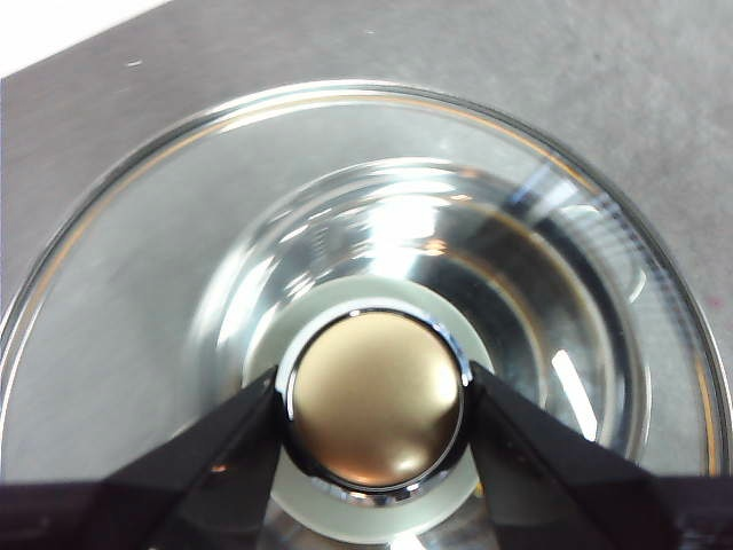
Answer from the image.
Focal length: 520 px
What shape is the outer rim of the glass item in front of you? Round
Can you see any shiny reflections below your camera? Yes, there are bright reflections on the glass and metal.
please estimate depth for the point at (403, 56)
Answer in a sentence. I'd say 51.7 centimetres.
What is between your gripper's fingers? A knob with a gold-coloured top
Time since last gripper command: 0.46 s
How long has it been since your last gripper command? 0.46 s
